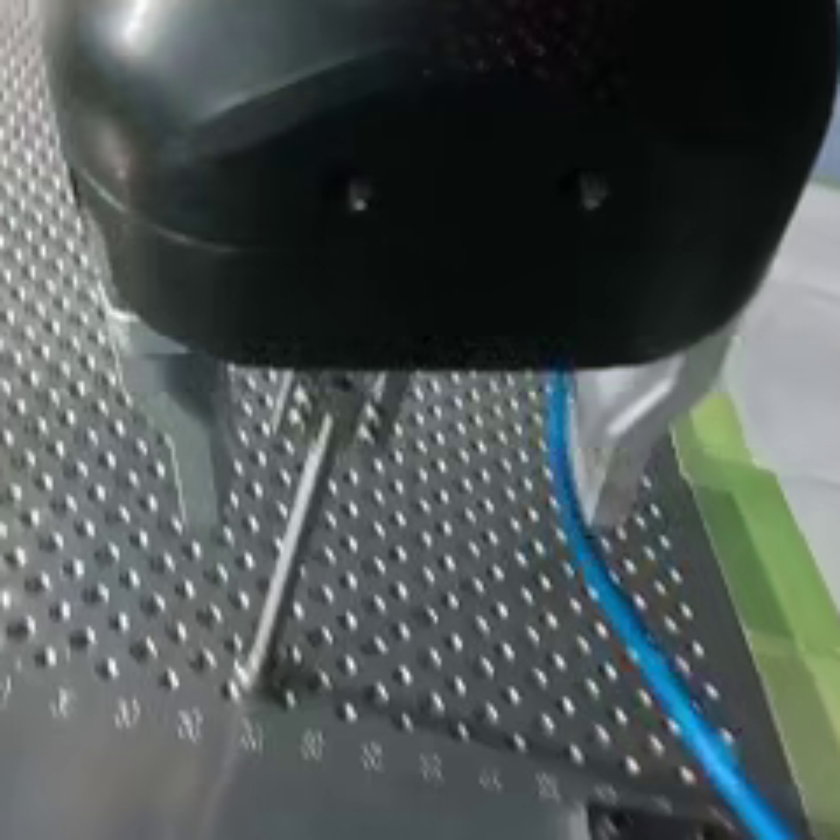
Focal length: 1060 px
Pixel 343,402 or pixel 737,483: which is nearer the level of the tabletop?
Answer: Pixel 737,483
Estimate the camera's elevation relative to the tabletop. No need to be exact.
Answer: 0.28 m
